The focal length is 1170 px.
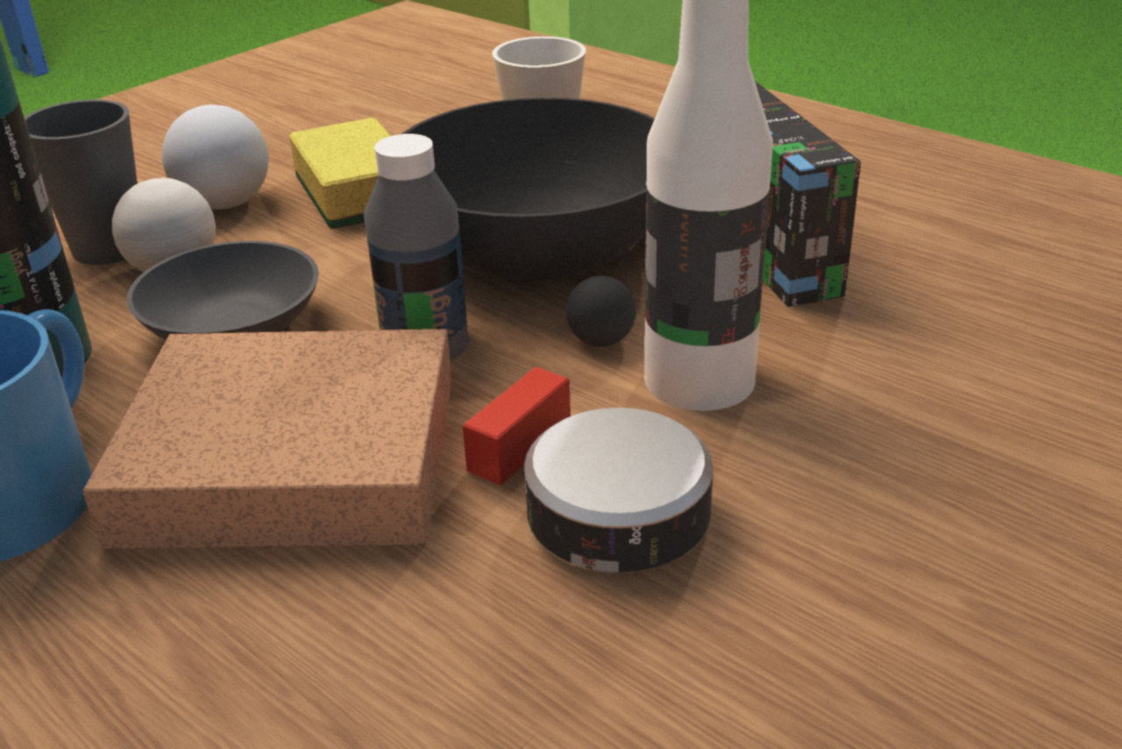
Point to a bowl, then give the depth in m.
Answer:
[224, 289], 0.723 m

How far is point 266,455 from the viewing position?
53.5 cm

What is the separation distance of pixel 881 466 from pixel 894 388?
70mm

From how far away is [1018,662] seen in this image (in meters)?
0.466

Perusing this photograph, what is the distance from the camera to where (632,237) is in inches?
27.59

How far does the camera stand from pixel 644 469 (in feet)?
1.703

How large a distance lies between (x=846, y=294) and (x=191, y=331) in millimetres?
382

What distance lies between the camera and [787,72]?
291.8 cm

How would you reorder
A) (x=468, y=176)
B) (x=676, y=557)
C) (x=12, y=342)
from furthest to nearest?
(x=468, y=176) → (x=12, y=342) → (x=676, y=557)

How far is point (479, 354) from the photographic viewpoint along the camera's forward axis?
667mm

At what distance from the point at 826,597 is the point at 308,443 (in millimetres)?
242

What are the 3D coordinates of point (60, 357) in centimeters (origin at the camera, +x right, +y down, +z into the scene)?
(-27.8, -0.9, 65.2)

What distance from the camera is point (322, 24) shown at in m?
3.363

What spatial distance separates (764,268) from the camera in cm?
72.1

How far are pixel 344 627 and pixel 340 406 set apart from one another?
118 mm

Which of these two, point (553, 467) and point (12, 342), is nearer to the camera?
point (553, 467)

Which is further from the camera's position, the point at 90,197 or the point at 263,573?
the point at 90,197

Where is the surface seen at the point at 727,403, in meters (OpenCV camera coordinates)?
(0.087, 0.015, 0.615)
